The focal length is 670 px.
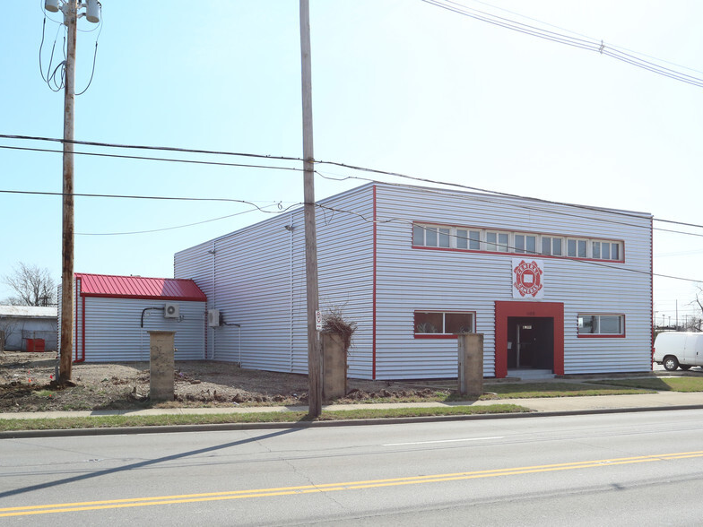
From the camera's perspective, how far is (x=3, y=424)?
42.6 feet

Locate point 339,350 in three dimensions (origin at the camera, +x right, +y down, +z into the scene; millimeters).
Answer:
(-333, 2421, 18576)

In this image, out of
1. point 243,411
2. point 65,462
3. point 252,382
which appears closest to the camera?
point 65,462

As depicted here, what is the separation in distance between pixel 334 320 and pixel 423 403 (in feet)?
11.4

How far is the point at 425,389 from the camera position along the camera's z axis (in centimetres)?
2020

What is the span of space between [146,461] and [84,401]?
708 centimetres

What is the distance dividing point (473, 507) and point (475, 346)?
42.3 ft

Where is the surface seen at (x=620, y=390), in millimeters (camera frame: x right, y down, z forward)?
(8770, 4131, 21617)

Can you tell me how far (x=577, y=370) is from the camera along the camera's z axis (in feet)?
88.5

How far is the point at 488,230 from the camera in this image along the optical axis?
2535 centimetres

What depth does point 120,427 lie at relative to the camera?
1308 cm

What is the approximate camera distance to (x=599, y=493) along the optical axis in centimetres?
772

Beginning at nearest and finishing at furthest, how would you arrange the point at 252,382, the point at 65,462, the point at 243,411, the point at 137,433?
the point at 65,462, the point at 137,433, the point at 243,411, the point at 252,382

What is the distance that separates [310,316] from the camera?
1540 cm

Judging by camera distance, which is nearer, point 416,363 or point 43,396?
point 43,396

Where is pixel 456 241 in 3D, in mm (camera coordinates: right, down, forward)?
(3893, -810, 24677)

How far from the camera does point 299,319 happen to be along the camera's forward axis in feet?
88.1

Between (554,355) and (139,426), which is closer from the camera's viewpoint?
(139,426)

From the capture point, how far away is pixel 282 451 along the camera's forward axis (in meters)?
10.8

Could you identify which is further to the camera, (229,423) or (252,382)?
(252,382)

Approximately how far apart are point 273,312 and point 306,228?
552 inches

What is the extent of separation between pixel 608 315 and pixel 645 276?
2.84 meters

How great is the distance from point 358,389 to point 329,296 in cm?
651
